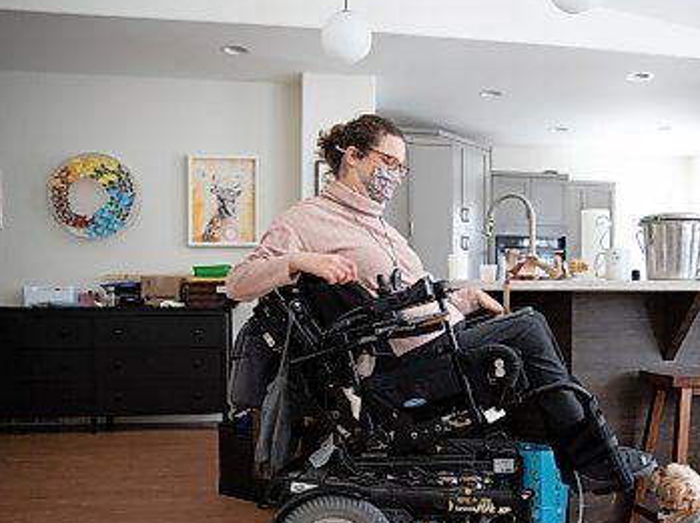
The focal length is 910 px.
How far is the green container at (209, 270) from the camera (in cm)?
573.4
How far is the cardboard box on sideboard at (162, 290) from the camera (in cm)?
580.5
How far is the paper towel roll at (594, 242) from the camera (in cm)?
348.0
